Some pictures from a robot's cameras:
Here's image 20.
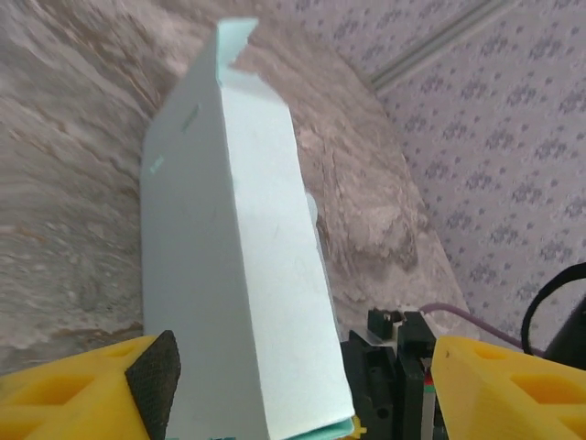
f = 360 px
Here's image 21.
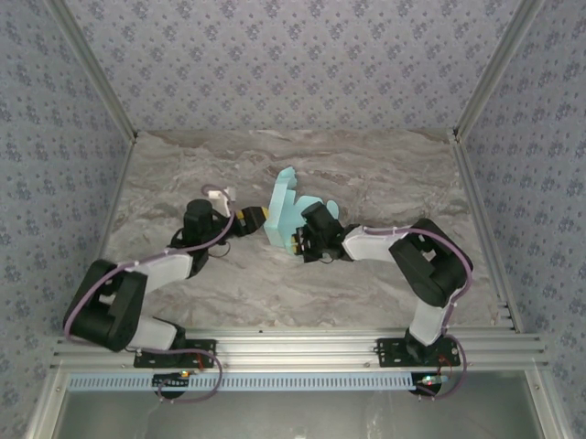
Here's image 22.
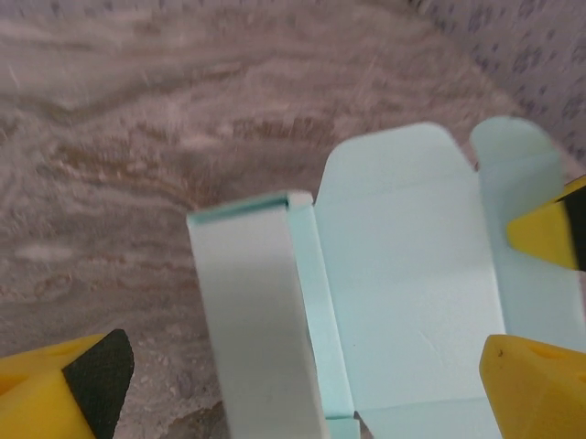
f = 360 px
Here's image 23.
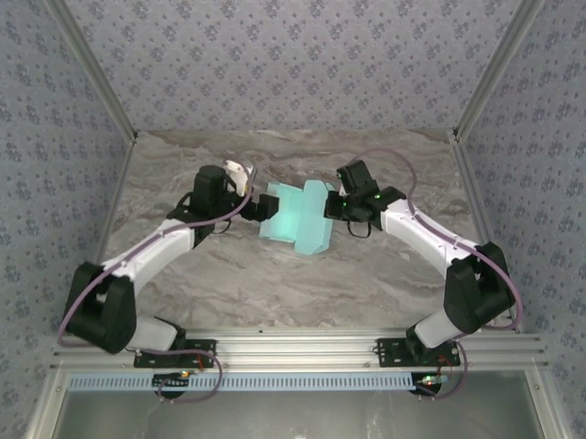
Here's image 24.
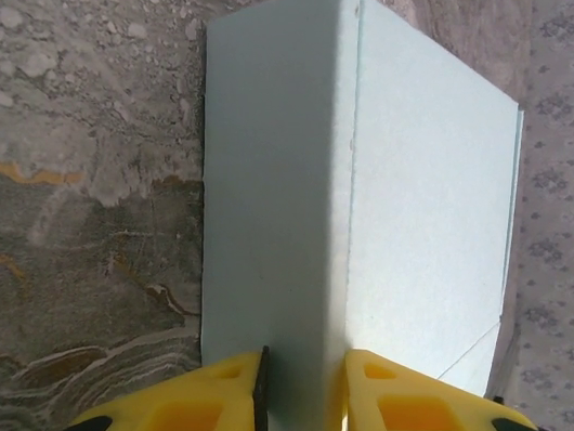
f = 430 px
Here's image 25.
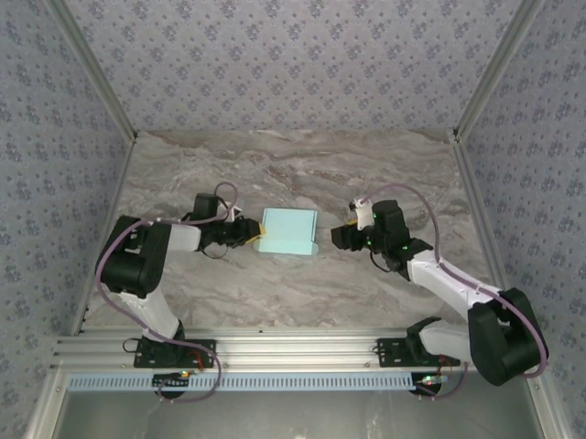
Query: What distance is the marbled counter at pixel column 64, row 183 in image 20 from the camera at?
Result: about 19.5 centimetres
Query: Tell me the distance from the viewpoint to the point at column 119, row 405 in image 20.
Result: about 6.7 centimetres
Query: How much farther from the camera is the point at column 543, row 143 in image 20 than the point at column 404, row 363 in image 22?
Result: 42.0 centimetres
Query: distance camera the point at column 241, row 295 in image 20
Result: about 13.2 centimetres
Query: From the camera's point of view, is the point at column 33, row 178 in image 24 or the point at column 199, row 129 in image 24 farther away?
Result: the point at column 199, row 129 in image 24
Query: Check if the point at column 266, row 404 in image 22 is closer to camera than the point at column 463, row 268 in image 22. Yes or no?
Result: yes
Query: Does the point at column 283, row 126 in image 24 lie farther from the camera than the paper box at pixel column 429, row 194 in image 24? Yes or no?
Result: no
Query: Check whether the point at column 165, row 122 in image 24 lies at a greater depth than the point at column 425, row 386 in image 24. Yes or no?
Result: yes
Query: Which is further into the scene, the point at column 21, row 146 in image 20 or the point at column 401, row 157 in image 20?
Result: the point at column 401, row 157 in image 20
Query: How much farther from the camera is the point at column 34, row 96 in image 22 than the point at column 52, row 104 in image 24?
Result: 23.1 centimetres
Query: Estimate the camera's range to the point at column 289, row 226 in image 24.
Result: about 8.6 centimetres
